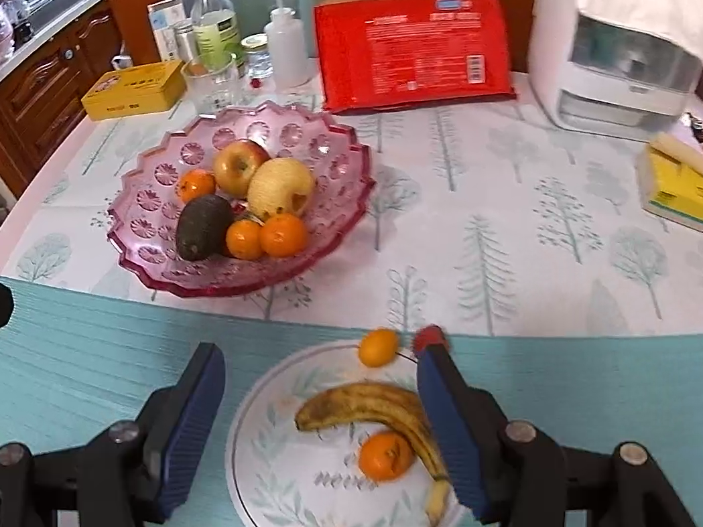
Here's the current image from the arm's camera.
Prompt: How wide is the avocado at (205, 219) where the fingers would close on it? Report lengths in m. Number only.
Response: 0.050

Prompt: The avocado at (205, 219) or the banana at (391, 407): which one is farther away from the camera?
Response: avocado

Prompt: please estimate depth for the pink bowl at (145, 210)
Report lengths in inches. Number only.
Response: 16.7

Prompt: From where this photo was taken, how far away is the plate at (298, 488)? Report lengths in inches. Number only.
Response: 11.1

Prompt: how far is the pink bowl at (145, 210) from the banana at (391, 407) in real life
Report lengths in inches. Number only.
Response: 12.8

